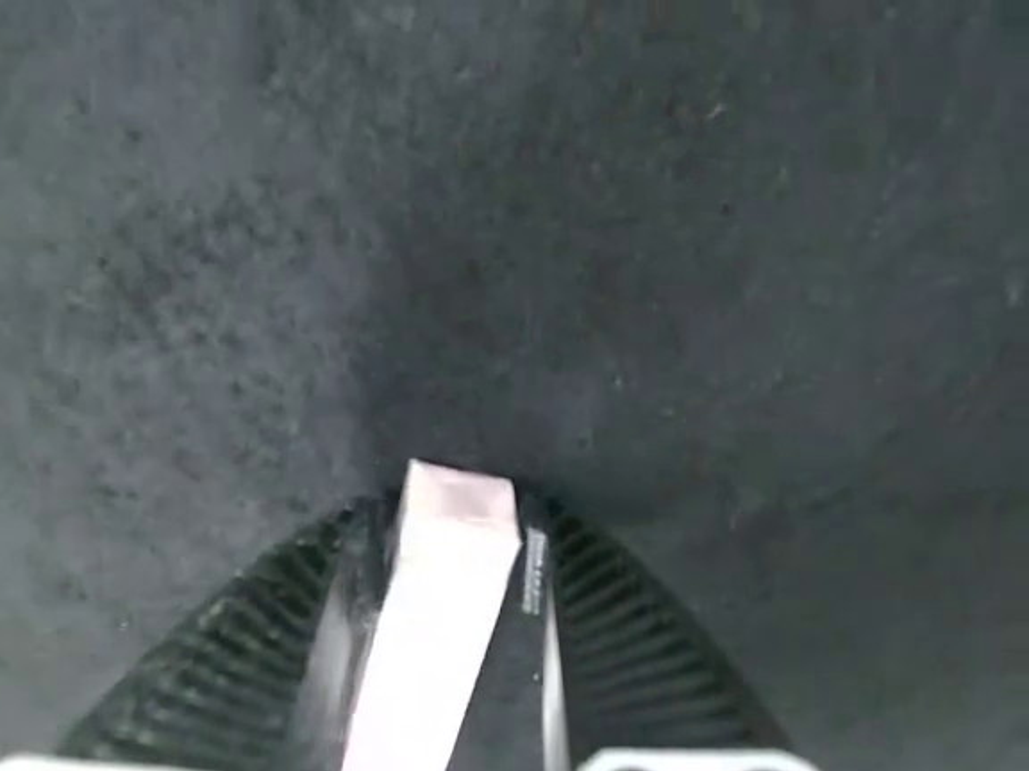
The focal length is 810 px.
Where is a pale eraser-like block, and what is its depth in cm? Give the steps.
Location: (431, 661)
Edge pixels: (376, 631), (484, 656)
Span in the image = √((484 - 376)² + (656 - 631)²) = 111 px
True span ≈ 1.7 cm
Depth = focal length · true span / span in the image = 810 · 1.7 / 111 = 12.4 cm
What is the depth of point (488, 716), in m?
0.145
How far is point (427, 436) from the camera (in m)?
0.116
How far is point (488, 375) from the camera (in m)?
0.110
